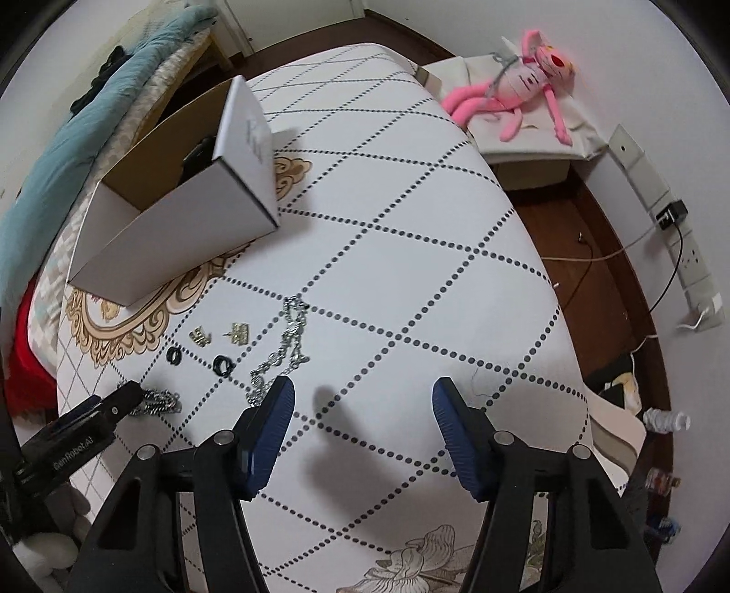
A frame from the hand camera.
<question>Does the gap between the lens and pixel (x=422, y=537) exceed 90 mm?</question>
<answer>yes</answer>
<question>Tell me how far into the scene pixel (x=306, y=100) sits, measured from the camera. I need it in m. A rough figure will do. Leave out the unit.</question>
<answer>0.22</answer>
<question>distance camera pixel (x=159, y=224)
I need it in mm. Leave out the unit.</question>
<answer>127</answer>
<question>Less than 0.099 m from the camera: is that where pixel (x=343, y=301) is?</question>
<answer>no</answer>
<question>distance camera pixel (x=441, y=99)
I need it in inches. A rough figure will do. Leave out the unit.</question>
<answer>19</answer>
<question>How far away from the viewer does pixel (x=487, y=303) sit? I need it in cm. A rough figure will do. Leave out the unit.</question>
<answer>13</answer>
